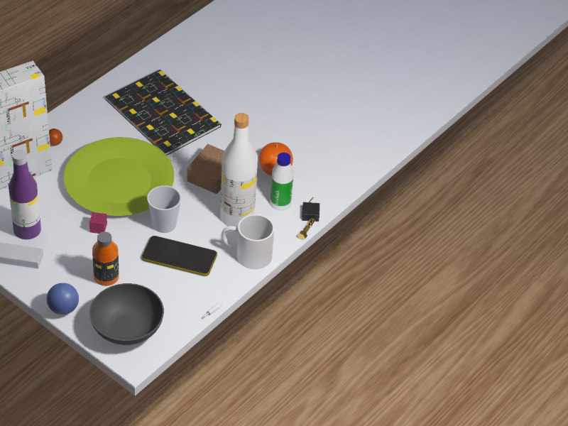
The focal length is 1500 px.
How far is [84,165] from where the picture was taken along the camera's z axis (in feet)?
11.182

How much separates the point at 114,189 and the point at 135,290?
0.331 meters

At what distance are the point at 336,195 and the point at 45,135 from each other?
0.665 meters

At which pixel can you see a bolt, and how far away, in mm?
(305, 229), 3302 mm

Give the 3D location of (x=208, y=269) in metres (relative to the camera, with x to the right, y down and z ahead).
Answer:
(-0.162, 0.121, 3.217)

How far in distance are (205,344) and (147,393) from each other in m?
0.212

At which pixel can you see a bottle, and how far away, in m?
(238, 175), 3.191 m

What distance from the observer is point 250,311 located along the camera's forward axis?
12.895 feet

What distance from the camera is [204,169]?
3372mm

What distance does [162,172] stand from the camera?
3.401 m

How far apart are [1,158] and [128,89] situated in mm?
426

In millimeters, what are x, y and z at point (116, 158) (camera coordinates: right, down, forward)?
(-385, -124, 3437)

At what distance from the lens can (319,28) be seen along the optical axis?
379.6cm

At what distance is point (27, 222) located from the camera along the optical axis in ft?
10.565

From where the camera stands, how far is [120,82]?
3621 millimetres

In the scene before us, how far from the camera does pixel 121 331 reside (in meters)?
3.094

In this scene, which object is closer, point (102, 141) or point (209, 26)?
point (102, 141)

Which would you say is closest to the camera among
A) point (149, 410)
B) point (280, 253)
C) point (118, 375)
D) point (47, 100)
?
point (118, 375)

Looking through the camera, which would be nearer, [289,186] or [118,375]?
[118,375]
